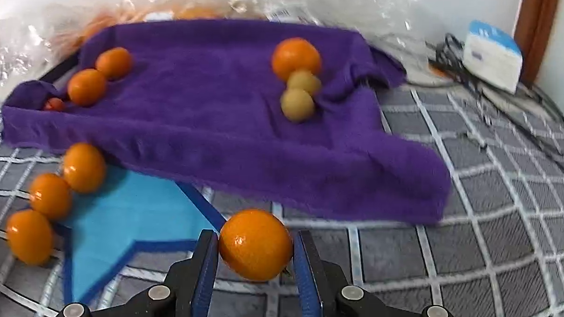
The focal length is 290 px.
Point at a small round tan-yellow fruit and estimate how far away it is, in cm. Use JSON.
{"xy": [297, 105], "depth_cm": 19.9}
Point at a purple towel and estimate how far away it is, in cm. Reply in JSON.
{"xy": [197, 114], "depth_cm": 22.1}
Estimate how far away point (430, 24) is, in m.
0.38
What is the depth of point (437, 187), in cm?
14.1
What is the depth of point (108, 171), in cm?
18.8
